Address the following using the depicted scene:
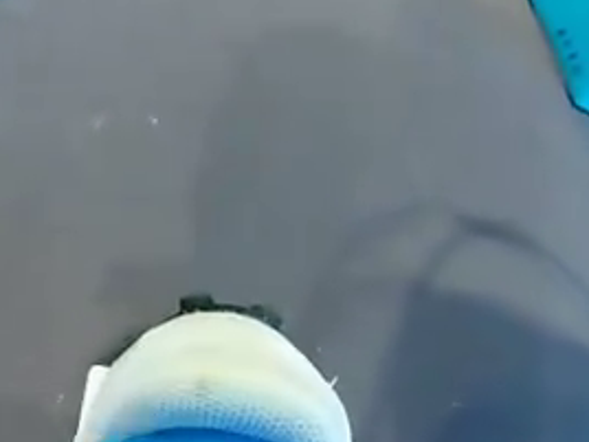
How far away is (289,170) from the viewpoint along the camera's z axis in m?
0.219

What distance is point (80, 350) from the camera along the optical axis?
6.50 inches

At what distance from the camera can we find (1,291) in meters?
0.165

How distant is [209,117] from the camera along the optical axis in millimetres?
220

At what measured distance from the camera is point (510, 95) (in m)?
0.291

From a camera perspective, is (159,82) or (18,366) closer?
(18,366)

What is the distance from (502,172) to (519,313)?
0.083 metres

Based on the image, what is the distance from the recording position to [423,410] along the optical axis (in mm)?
193

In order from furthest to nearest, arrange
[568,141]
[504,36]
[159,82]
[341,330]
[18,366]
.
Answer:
1. [504,36]
2. [568,141]
3. [159,82]
4. [341,330]
5. [18,366]

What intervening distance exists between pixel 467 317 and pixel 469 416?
0.048 m

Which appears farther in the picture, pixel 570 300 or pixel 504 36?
pixel 504 36

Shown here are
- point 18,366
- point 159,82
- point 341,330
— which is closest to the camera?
point 18,366

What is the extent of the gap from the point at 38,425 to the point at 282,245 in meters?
0.129

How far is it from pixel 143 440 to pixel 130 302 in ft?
0.308

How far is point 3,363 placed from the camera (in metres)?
0.154

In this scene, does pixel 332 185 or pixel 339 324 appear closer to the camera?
pixel 339 324

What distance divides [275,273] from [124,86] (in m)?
0.120

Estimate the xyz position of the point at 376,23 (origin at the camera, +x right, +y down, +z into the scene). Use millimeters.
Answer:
(56, -129, 279)

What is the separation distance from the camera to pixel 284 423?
0.097 metres

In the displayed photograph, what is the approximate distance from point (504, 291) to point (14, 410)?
24.2cm

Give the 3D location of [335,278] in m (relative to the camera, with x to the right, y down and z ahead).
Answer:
(0.018, 0.025, 0.205)

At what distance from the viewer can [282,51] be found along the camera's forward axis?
248 millimetres

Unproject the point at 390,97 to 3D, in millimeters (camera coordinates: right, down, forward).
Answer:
(55, -71, 255)
